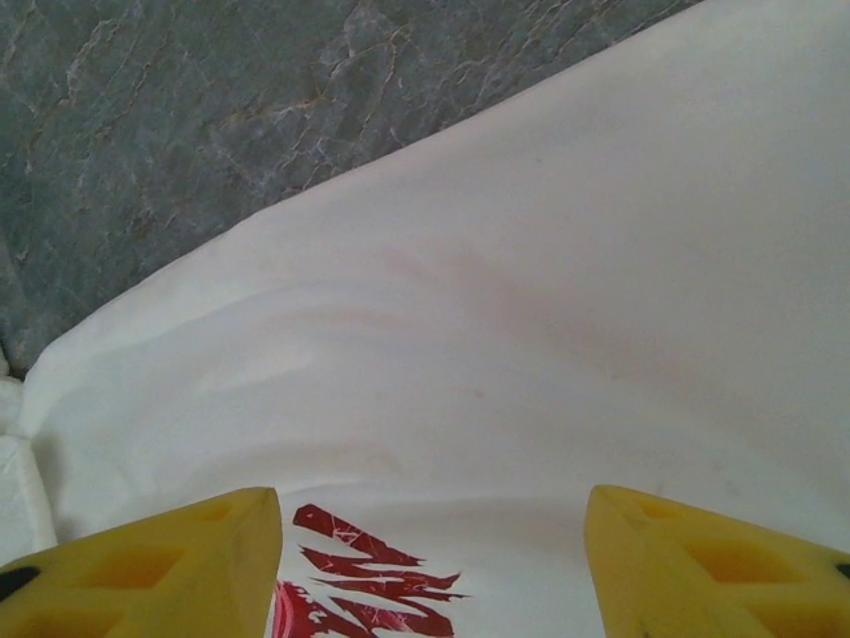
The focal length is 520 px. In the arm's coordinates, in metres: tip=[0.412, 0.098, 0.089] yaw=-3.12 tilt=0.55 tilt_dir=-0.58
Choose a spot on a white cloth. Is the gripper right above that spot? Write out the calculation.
White cloth: pixel (582, 289)
Going straight down, the gripper lands at: (536, 403)
Error right in the picture ≈ 0.012 m
Error up in the picture ≈ 0.035 m
Picture right, in the arm's axes = (cos(yaw), sin(yaw)) = (cos(-3.12), sin(-3.12)) = (-1.000, -0.022)
Picture up, in the arm's axes = (-sin(yaw), cos(yaw)) = (0.022, -1.000)
Move = error right × picture right + error up × picture up = 0.012 × (-1.000, -0.022) + 0.035 × (0.022, -1.000) = (-0.011, -0.035) m
Target = tip + move = (0.412, 0.098) + (-0.011, -0.035) = (0.401, 0.063) m
Length of the move = √((-0.011)² + (-0.035)²) = 0.037 m
Lined up (within 0.02 m)? 0.037 ≥ 0.02, so no
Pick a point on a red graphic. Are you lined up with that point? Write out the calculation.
Red graphic: pixel (302, 617)
Going straight down, the gripper lands at: (536, 403)
Error right in the picture ≈ -0.090 m
Error up in the picture ≈ -0.100 m
Picture right, in the arm's axes = (cos(yaw), sin(yaw)) = (cos(-3.12), sin(-3.12)) = (-1.000, -0.022)
Picture up, in the arm's axes = (-sin(yaw), cos(yaw)) = (0.022, -1.000)
Move = error right × picture right + error up × picture up = -0.090 × (-1.000, -0.022) + (-0.100) × (0.022, -1.000) = (0.088, 0.102) m
Target = tip + move = (0.412, 0.098) + (0.088, 0.102) = (0.500, 0.200) m
Length of the move = √(0.088² + 0.102²) = 0.135 m
Lined up (within 0.02 m)? 0.135 ≥ 0.02, so no
